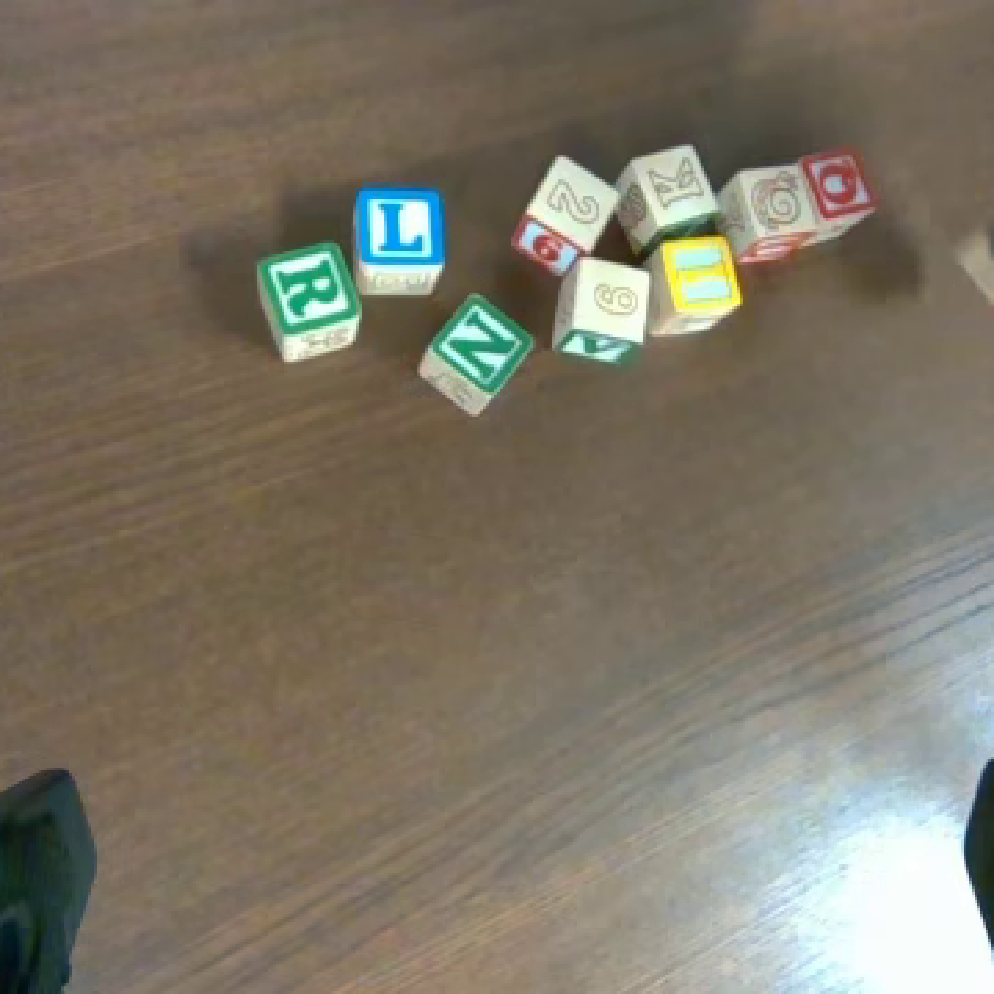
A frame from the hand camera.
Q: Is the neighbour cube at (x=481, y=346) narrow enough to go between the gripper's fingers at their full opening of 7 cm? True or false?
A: true
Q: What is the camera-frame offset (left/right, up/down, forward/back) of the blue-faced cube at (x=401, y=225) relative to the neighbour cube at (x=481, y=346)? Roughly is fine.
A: 3 cm left, 5 cm up, 0 cm back
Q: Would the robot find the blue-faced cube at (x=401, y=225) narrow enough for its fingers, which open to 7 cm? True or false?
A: true
